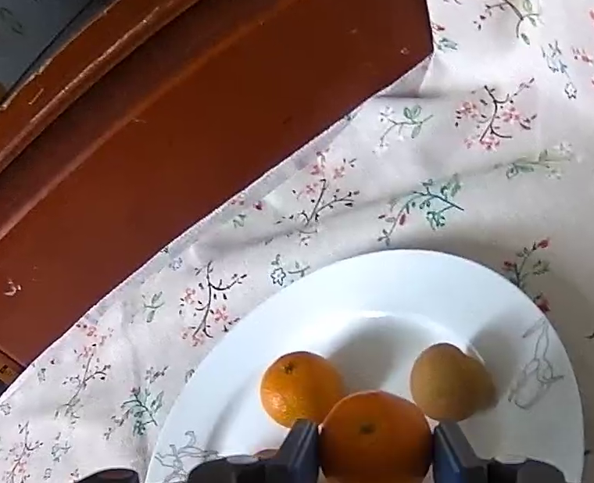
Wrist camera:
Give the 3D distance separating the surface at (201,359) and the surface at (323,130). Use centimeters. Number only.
16.6

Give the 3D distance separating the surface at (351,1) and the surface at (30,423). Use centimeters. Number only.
37.3

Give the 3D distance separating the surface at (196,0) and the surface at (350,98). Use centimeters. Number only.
12.2

